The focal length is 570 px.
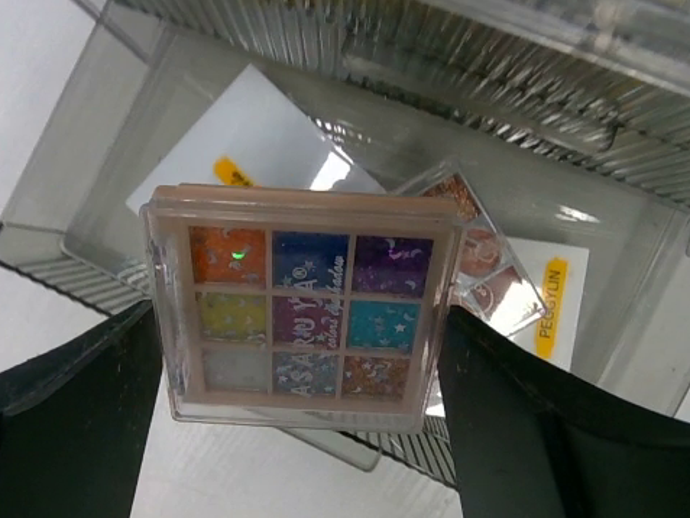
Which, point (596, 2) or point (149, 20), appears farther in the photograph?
point (149, 20)

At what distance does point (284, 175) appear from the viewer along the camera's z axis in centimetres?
22.4

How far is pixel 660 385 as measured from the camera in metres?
0.244

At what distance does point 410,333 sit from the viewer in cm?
14.0

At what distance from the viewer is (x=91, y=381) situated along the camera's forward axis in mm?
101

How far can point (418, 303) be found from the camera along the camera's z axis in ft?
0.443

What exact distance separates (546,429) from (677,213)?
202 millimetres

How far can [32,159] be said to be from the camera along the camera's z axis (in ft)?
0.773

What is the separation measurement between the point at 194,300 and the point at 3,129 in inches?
6.42

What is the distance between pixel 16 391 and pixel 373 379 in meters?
0.086

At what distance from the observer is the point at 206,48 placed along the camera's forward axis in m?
0.235

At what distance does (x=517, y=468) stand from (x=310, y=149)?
0.160m

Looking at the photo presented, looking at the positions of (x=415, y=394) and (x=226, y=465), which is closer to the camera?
(x=415, y=394)

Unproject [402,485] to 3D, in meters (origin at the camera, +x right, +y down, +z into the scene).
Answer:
(0.025, 0.097, 0.244)

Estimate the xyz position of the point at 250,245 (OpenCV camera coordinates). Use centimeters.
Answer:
(-2.1, -0.3, 12.7)

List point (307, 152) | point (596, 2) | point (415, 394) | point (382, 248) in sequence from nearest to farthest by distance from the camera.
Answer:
point (596, 2)
point (382, 248)
point (415, 394)
point (307, 152)

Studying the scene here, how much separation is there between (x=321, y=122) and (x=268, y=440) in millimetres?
137

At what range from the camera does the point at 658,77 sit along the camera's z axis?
0.084 m

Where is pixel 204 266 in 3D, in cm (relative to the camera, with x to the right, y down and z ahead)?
(-3.3, 0.2, 13.0)

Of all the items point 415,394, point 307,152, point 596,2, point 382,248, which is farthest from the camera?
point 307,152

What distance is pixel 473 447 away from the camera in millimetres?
115

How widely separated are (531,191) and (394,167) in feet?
0.192

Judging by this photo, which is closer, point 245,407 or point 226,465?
point 245,407
